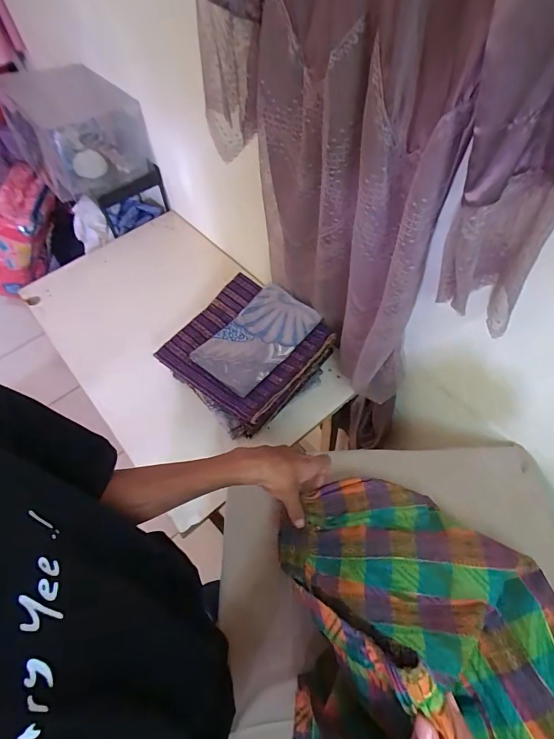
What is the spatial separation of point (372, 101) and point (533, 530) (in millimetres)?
631

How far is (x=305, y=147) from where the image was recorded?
1.933ft

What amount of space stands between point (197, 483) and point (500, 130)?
0.444 meters

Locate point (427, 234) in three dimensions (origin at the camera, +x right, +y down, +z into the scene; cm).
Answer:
(17.3, -15.5, 45.4)

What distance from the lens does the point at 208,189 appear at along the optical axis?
1.237 metres

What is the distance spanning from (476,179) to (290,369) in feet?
1.482

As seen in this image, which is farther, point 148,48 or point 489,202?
point 148,48

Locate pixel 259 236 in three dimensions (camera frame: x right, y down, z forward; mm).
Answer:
(-62, -468, 1400)

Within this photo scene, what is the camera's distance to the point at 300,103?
1.720ft

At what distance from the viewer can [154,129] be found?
3.595 feet

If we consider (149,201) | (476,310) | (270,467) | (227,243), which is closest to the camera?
(270,467)

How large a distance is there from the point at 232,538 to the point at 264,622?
11.3 centimetres

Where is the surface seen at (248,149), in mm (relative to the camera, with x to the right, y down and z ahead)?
(-73, -570, 1029)

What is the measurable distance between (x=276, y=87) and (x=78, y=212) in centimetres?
85.8

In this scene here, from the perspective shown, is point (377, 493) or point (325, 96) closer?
point (325, 96)

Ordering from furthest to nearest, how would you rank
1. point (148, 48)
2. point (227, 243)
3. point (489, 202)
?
1. point (227, 243)
2. point (148, 48)
3. point (489, 202)

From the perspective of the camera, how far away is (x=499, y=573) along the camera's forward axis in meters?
0.485

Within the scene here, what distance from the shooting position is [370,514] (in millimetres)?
546

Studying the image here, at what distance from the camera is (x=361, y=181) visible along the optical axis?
49.0cm

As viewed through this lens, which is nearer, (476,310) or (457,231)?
(457,231)

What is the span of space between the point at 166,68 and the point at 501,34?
80.7cm

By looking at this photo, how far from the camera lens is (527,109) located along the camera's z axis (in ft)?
1.021

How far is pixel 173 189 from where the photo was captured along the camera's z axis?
50.82 inches
